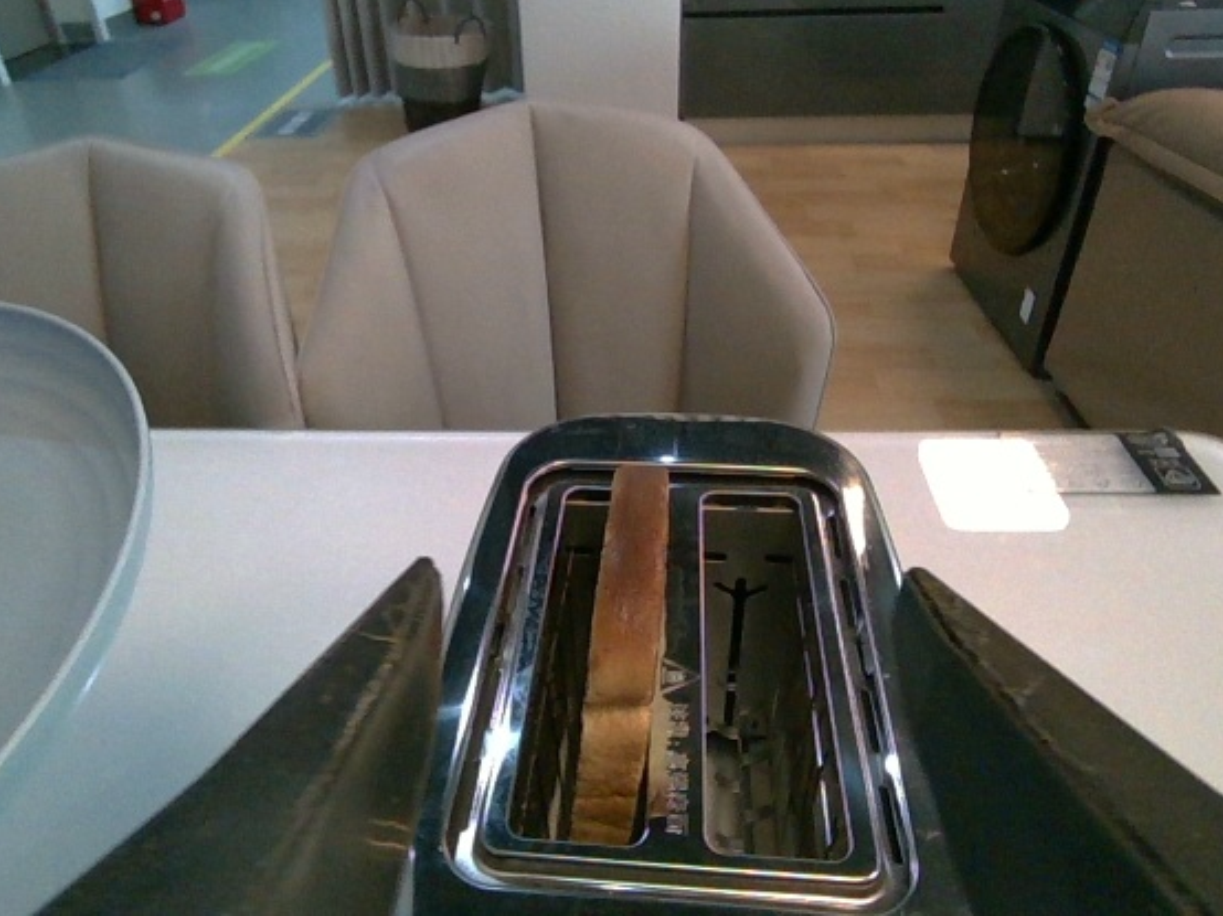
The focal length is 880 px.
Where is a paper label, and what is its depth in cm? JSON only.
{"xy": [1168, 460], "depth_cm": 65.7}
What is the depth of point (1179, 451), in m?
0.66
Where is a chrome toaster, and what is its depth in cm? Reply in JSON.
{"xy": [681, 442], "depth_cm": 36.2}
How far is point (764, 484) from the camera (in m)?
0.34
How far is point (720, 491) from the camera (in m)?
0.34
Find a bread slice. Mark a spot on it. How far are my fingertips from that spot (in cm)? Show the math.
Where the fingertips would meet: at (660, 592), depth ~ 10.0 cm
Bread slice: at (625, 632), depth ~ 24.2 cm
Forward = object depth - fingertip depth = 24.2 - 10.0 = 14.2 cm
Right of the fingertips ~ 0.2 cm
Down from the fingertips ~ 4.3 cm
Total distance = sqrt(forward**2 + right**2 + down**2) = sqrt(14.2**2 + 0.2**2 + 4.3**2) = 14.8 cm
